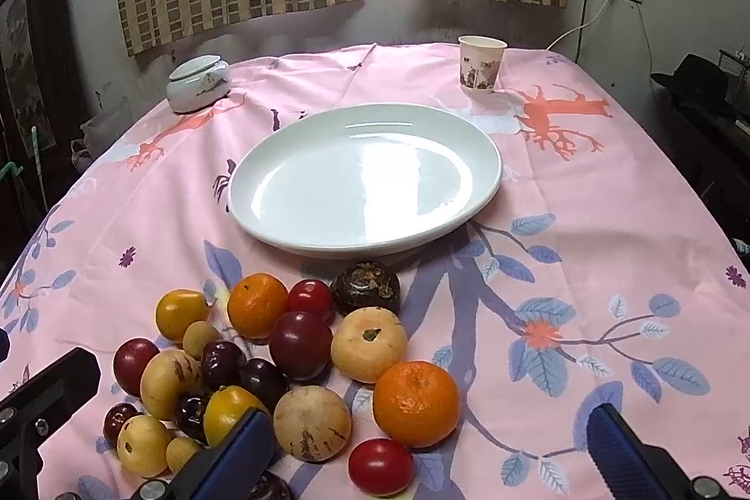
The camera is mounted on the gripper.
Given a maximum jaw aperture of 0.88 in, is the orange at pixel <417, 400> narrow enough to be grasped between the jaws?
No

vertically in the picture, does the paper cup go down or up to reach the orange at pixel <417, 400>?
down

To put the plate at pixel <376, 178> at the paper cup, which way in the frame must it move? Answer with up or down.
up

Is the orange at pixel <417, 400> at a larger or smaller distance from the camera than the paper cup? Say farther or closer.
closer

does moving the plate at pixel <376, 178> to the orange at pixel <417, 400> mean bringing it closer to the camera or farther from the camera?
closer

